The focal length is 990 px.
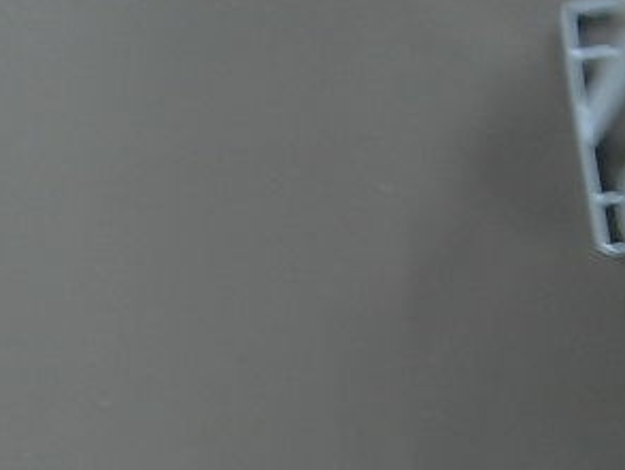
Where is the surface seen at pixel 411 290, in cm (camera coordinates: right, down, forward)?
(5.2, 2.9, 51.9)

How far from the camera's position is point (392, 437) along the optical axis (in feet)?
1.659

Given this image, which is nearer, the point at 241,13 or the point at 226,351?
the point at 226,351

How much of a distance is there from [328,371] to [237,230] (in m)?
0.091

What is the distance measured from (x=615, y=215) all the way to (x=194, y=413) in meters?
0.243

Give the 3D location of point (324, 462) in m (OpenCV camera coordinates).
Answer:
(0.006, 0.119, 0.508)

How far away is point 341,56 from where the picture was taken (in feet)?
1.798

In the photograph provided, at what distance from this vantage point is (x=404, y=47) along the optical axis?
54.4 centimetres

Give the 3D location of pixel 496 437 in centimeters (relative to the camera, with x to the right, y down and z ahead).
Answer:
(9.5, 10.4, 49.9)

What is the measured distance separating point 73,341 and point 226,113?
149mm

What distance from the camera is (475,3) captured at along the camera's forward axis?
0.544 metres

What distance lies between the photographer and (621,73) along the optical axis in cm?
41.9

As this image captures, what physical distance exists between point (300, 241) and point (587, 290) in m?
0.152

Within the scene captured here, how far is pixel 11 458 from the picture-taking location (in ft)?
1.734

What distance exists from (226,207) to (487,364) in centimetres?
16.3

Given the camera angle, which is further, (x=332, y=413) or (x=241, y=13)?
(x=241, y=13)

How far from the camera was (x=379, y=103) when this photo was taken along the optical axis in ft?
1.774

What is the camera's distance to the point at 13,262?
54.9 cm

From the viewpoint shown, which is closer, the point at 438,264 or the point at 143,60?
the point at 438,264

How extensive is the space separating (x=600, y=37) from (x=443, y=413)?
21.5cm

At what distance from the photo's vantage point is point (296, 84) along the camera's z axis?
54.8 cm
